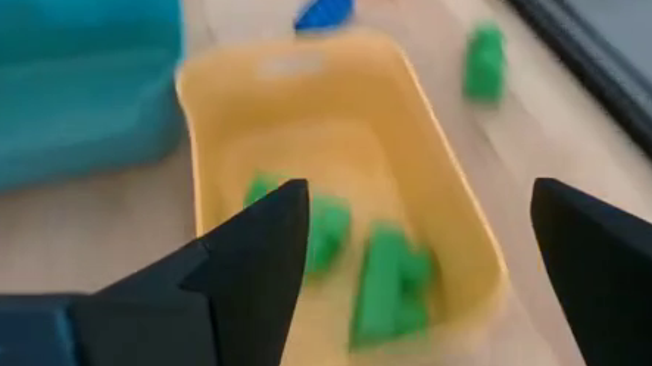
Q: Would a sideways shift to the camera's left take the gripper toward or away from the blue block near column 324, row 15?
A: Toward
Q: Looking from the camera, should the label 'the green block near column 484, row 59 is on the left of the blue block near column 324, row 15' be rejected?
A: Yes
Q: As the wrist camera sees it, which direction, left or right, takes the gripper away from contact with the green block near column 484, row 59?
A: Left
